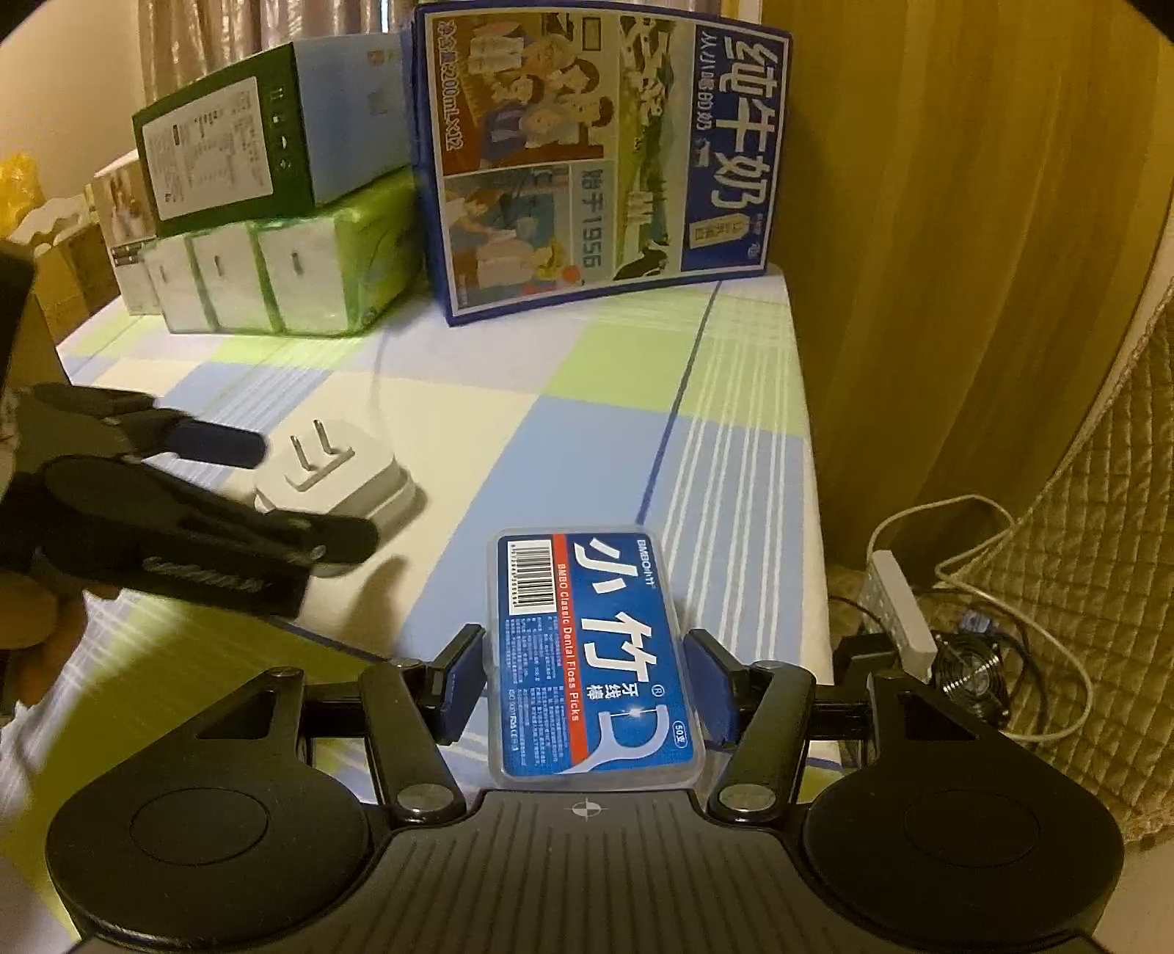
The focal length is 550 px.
Grasp planning: width of the blue label at pixel 588,674 in m?
Answer: 0.043 m.
The white plug adapter at pixel 332,468 and the box at pixel 299,124: which of them is farther from the lens?
Answer: The box.
The power strip at pixel 886,594 or the blue label at pixel 588,674: which one is farther away from the camera?
Answer: The power strip.
